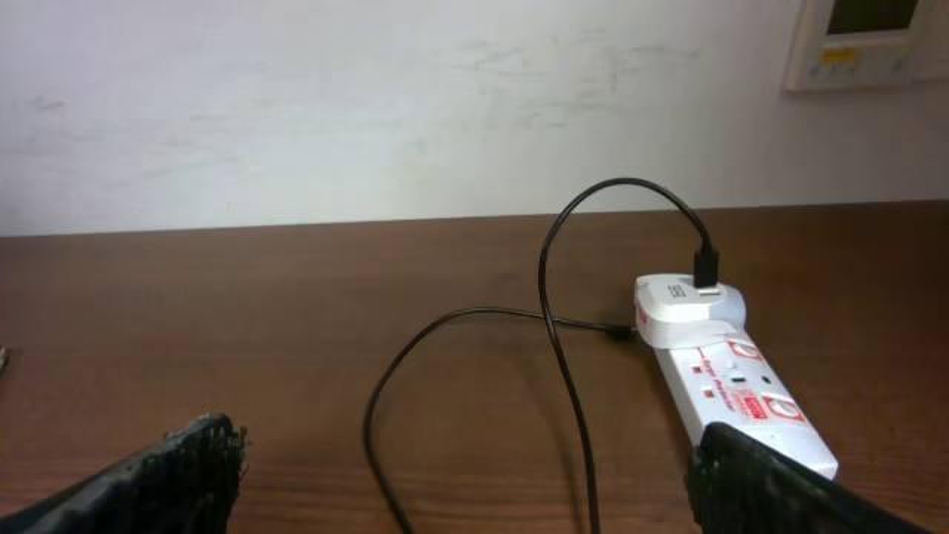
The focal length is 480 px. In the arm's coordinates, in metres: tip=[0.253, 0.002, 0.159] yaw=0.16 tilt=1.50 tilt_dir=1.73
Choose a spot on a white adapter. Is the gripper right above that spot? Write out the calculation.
White adapter: at (727, 386)
Going straight down, the gripper lands: below the picture
Gap right in the picture: about 0.151 m
Gap up in the picture: about 0.163 m
Picture right, in the arm's axes = (cos(yaw), sin(yaw)) = (cos(0.16), sin(0.16)) = (0.987, 0.159)
Picture up, in the arm's axes = (-sin(yaw), cos(yaw)) = (-0.159, 0.987)
Move = gap right * picture right + gap up * picture up = 0.151 * (0.987, 0.159) + 0.163 * (-0.159, 0.987) = (0.123, 0.185) m
Goal = tip + move = (0.253, 0.002) + (0.123, 0.185) = (0.376, 0.187) m
Length of the move = sqrt(0.123^2 + 0.185^2) = 0.222 m
Lined up (within 0.02 m)? 0.222 >= 0.02, so no
